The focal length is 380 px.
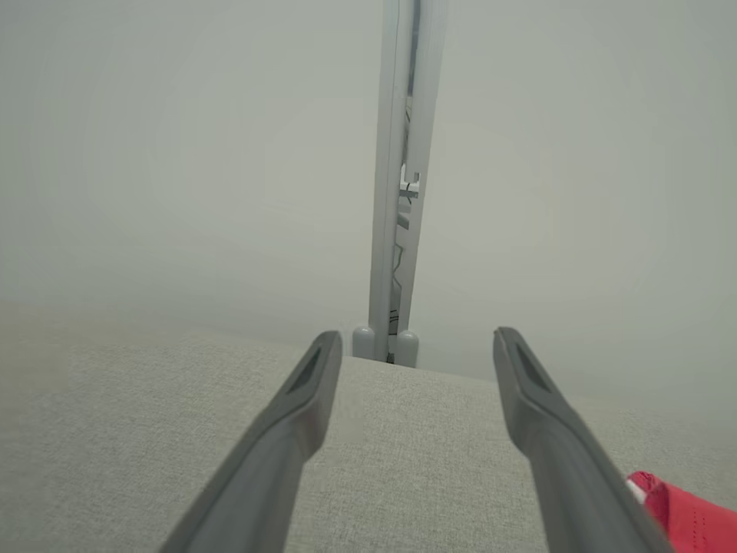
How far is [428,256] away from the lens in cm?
58.1

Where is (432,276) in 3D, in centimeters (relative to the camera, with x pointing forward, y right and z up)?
(59.1, 10.1, 0.0)

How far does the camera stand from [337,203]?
58.5 centimetres

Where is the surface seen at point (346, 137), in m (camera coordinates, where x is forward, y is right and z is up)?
(0.547, -0.029, 0.192)

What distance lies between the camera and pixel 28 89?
642 millimetres

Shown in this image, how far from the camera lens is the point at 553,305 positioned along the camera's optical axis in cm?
54.7

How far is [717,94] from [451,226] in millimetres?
349

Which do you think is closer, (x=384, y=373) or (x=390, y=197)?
(x=384, y=373)

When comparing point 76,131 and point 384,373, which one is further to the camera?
point 76,131

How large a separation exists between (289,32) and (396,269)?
346mm

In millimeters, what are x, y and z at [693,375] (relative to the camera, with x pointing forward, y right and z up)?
(519, 504, -151)

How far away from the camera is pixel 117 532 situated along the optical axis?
193 mm

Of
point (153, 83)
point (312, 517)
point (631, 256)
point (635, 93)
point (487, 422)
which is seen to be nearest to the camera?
point (312, 517)

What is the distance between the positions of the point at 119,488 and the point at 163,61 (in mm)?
566

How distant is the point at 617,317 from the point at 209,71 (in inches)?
26.76

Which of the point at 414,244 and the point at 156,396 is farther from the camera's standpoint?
the point at 414,244

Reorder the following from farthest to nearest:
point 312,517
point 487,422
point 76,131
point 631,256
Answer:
point 76,131
point 631,256
point 487,422
point 312,517

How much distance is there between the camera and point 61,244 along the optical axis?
743mm

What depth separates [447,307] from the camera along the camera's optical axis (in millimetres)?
602

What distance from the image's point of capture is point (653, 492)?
0.184 meters

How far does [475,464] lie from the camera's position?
0.241 metres

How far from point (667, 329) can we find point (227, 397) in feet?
1.933
